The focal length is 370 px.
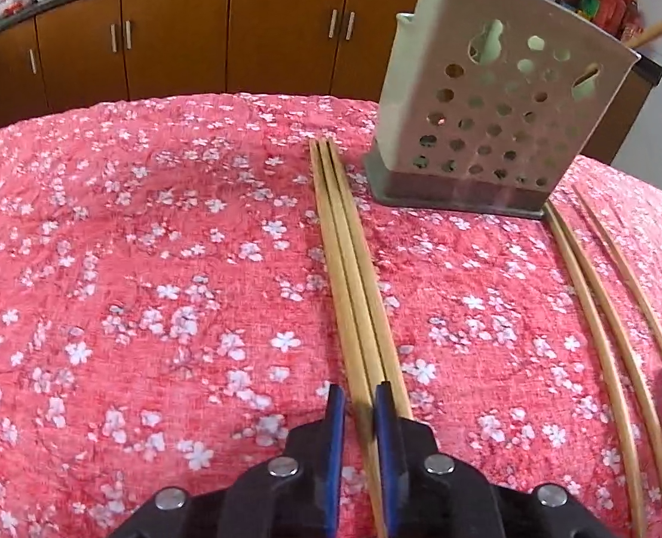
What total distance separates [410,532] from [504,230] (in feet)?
0.66

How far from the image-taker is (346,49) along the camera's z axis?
1.12 meters

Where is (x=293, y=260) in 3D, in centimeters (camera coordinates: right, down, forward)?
(-1.8, -0.4, 17.5)

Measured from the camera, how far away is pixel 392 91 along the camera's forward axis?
0.18 m

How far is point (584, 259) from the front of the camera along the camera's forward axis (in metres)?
0.20

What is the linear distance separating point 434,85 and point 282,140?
12.5 cm

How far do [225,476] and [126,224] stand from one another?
141 millimetres

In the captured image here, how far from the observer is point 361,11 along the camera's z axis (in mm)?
1008

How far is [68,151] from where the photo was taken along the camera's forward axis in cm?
22.5

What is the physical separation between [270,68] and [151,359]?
4.128 feet

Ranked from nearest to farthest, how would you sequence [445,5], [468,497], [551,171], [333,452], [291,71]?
[468,497] → [333,452] → [445,5] → [551,171] → [291,71]

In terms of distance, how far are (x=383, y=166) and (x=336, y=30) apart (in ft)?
3.73

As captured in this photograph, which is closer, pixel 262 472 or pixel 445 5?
pixel 262 472

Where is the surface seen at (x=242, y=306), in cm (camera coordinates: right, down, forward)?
(-3.8, 1.5, 15.3)

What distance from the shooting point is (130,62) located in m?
1.00

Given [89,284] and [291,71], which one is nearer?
[89,284]

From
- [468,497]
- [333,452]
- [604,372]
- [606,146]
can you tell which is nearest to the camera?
[468,497]

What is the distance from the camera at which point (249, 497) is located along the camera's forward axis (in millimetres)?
58

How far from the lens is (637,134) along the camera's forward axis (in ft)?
4.24

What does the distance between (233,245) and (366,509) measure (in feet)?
0.43

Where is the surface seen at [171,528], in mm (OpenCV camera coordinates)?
(-29, 44, 48)

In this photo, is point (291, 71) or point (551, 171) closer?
point (551, 171)

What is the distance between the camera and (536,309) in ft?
0.56
